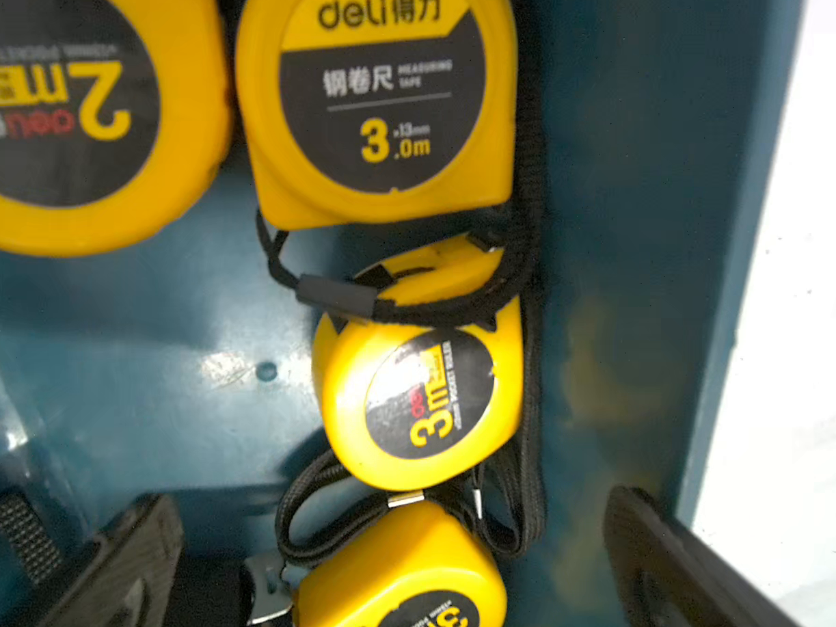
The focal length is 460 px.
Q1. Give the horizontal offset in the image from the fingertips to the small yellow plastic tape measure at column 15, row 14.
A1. 2.1 inches to the left, more or less.

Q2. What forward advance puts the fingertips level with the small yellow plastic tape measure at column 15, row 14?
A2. Approx. 0.6 inches.

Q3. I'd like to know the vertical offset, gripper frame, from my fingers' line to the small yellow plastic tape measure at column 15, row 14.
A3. A correction of 3.4 inches up.

